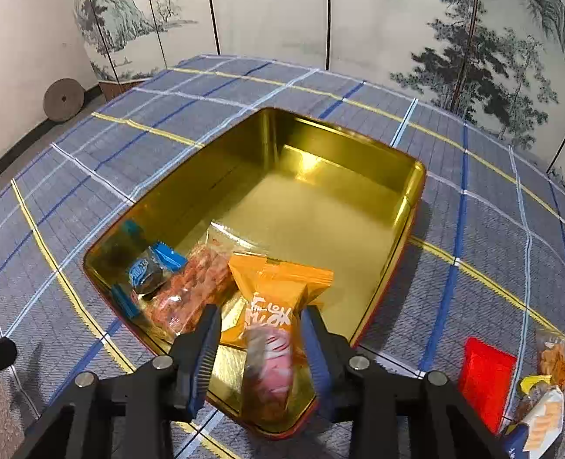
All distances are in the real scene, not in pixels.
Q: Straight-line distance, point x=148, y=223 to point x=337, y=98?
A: about 34 cm
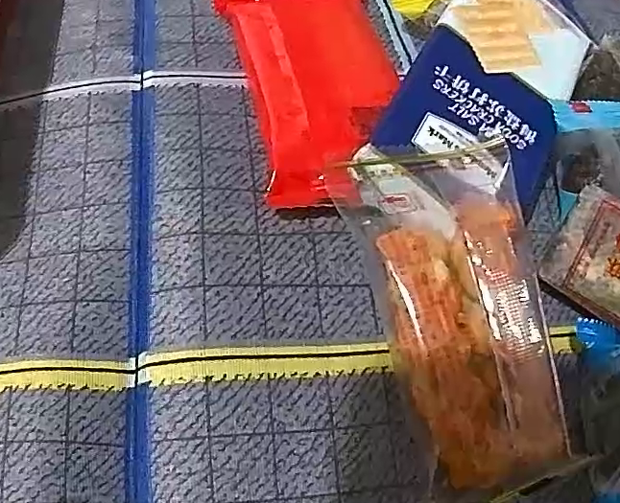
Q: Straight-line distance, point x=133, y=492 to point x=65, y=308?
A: about 6 cm
